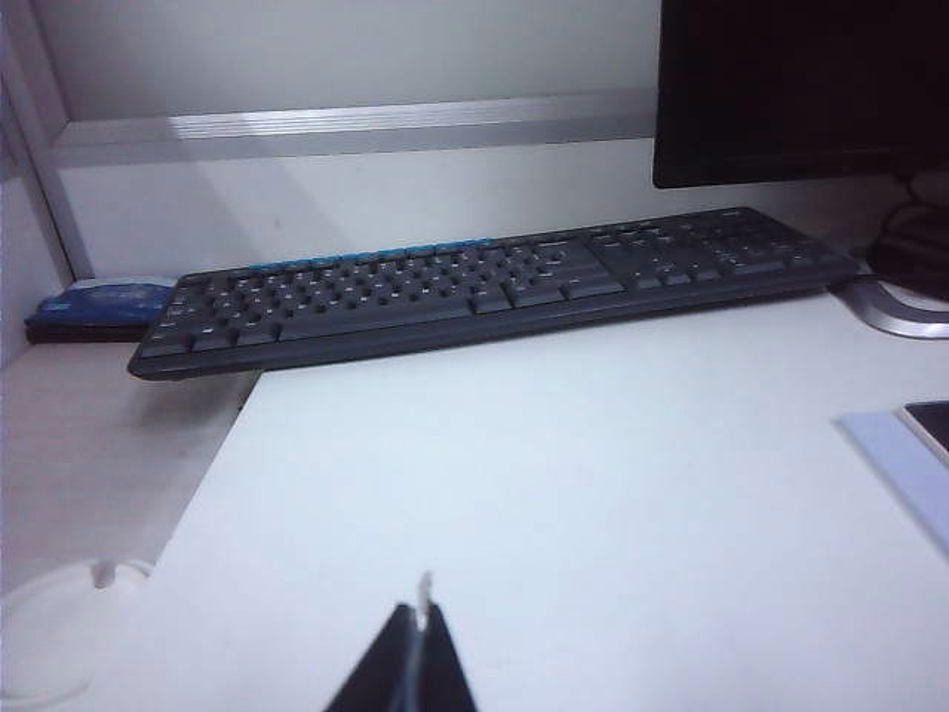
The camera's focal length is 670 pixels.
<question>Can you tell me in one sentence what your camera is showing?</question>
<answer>A black keyboard sits on a white surface next to part of a dark monitor, with a pointed dark tip visible at the bottom edge.</answer>
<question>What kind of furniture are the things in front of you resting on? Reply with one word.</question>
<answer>Desk</answer>
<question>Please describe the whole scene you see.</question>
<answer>I see a white work surface with a black keyboard lying across the back, in front of a pale partition. Part of a dark monitor is at the upper right, and a blue packet-like item is at the left behind the keyboard. A white round object is partly visible at the lower left, and a dark pointed tip pokes in at the bottom.</answer>
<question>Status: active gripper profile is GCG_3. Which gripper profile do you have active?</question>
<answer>My active gripper profile is GCG_3.</answer>
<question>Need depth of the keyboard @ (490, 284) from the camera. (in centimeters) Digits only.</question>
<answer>43</answer>
